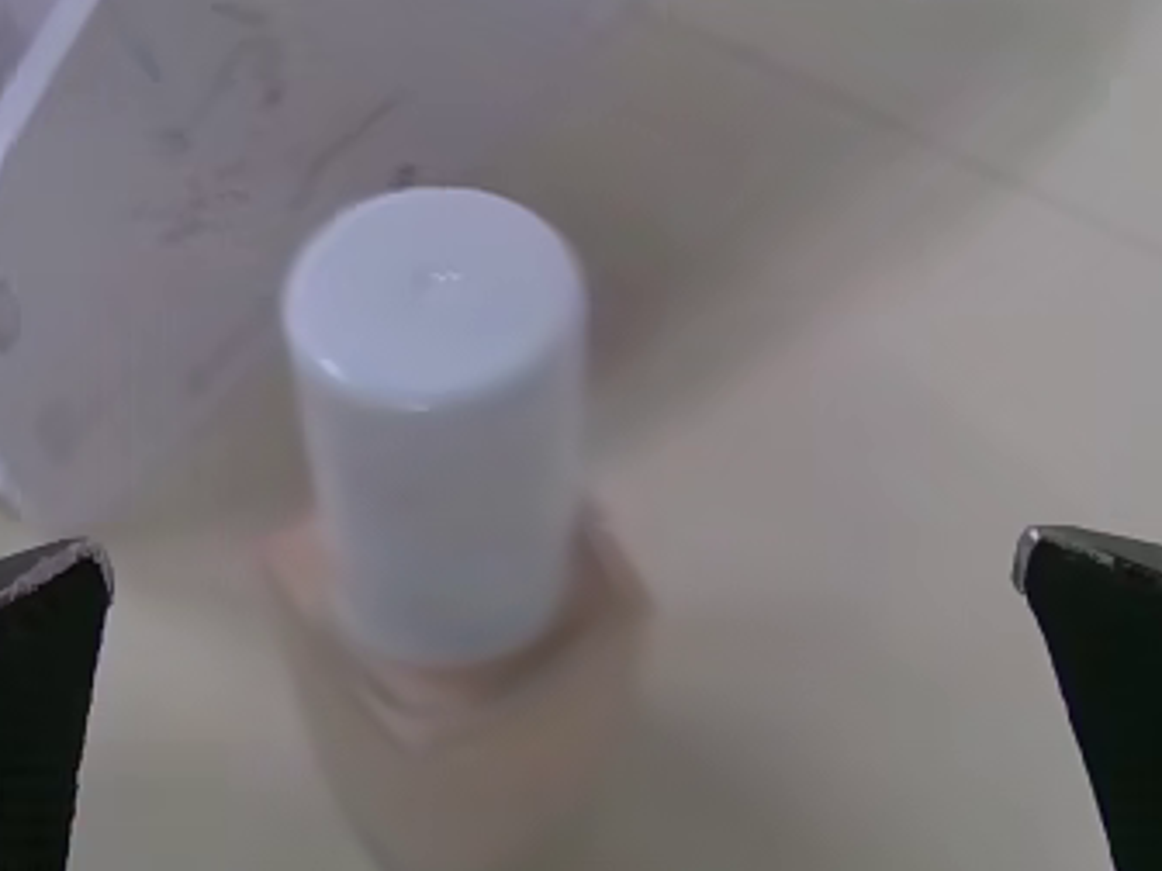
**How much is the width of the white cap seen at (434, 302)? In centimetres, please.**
2.3

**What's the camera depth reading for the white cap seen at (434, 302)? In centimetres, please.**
10.9

